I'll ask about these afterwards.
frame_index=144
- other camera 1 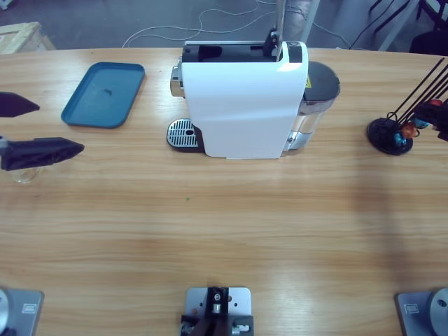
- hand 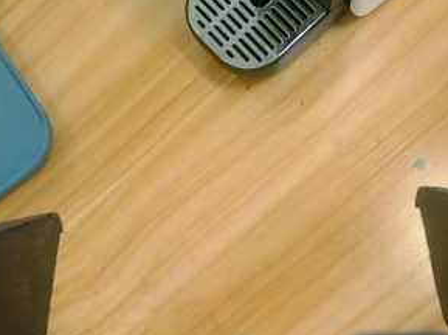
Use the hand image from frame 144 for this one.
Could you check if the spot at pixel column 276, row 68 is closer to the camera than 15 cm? No
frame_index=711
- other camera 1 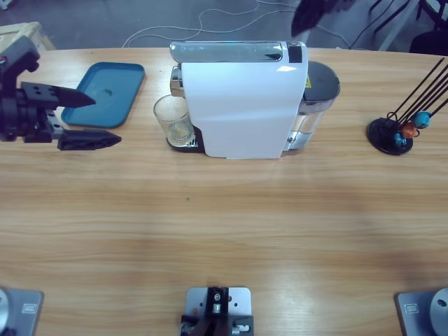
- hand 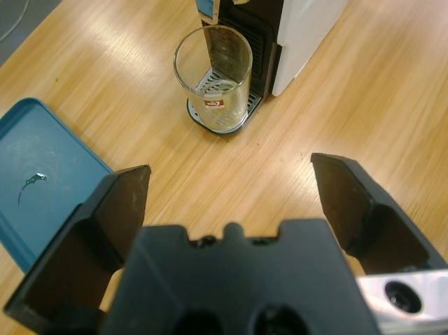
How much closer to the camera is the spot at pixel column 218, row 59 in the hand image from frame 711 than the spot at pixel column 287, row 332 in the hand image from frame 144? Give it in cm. 5.0 cm
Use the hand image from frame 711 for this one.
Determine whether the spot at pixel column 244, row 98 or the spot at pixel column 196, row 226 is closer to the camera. The spot at pixel column 244, row 98
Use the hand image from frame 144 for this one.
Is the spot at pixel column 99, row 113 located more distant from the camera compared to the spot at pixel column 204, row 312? Yes
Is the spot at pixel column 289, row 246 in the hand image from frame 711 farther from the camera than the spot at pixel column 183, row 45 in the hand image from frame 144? No
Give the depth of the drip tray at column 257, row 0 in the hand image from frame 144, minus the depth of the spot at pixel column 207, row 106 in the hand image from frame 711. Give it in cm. 13.5 cm
